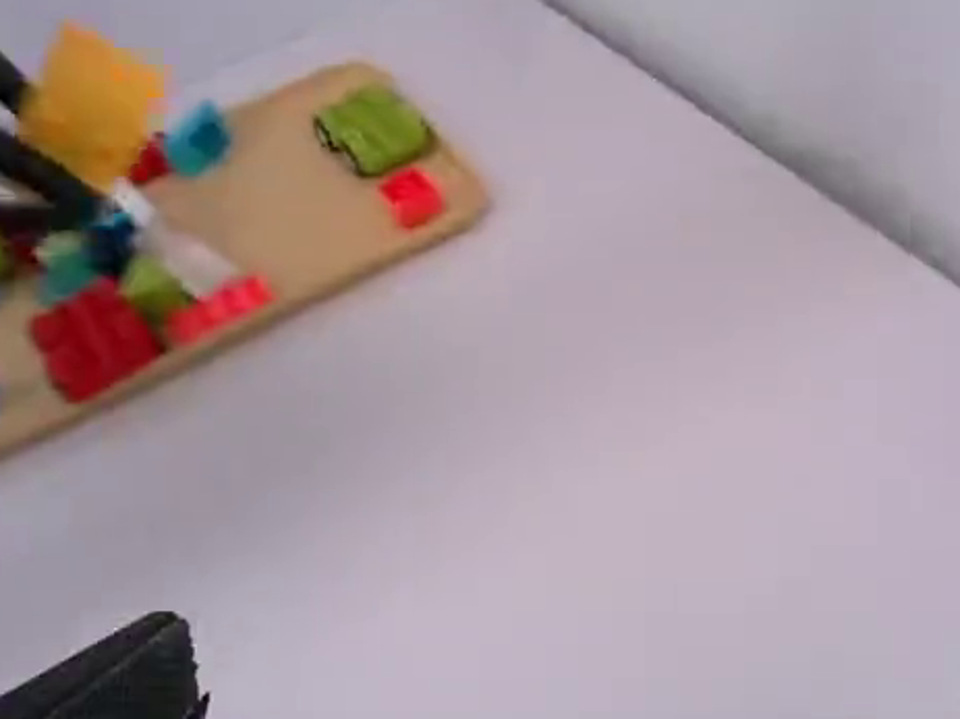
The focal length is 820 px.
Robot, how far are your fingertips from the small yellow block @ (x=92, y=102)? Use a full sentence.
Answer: The distance separating the small yellow block @ (x=92, y=102) from the fingertips is 0.248 m.
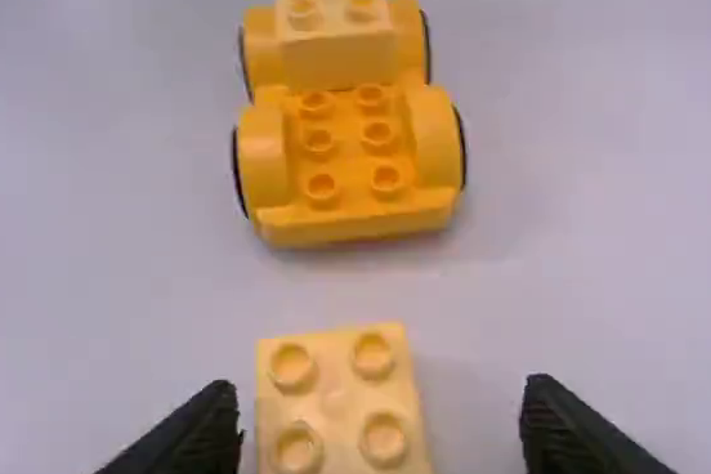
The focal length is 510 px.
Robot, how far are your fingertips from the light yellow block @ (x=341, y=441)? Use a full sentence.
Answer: The distance separating the light yellow block @ (x=341, y=441) from the fingertips is 0.010 m.
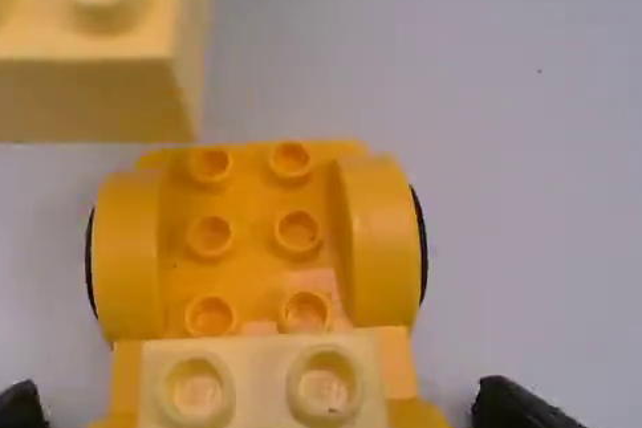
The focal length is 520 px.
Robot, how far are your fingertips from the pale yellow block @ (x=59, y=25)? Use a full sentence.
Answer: The distance separating the pale yellow block @ (x=59, y=25) from the fingertips is 0.071 m.
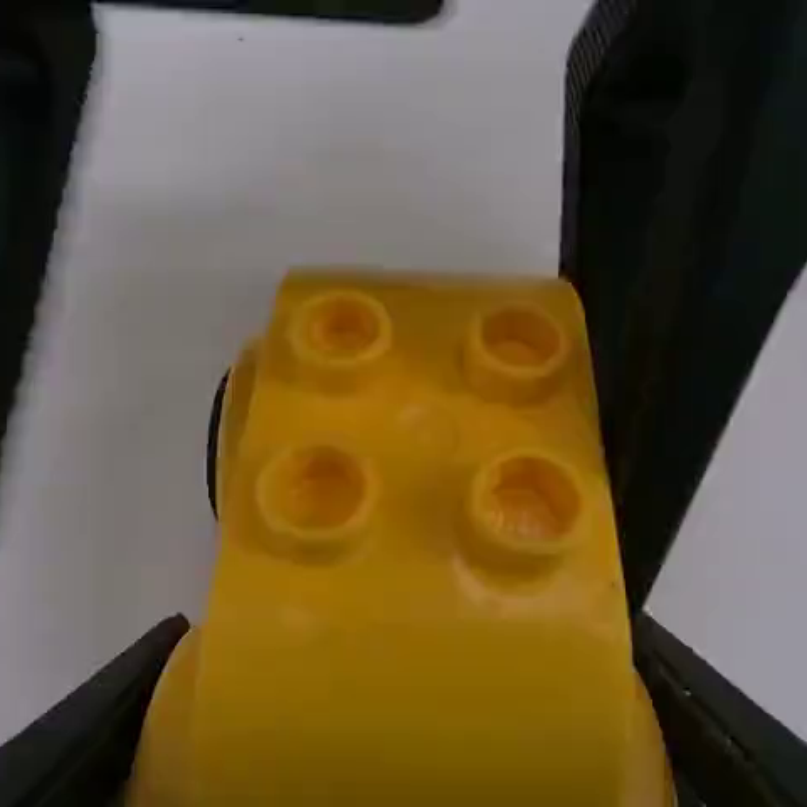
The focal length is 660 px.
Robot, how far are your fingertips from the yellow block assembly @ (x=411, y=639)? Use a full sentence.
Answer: The distance separating the yellow block assembly @ (x=411, y=639) from the fingertips is 0.049 m.
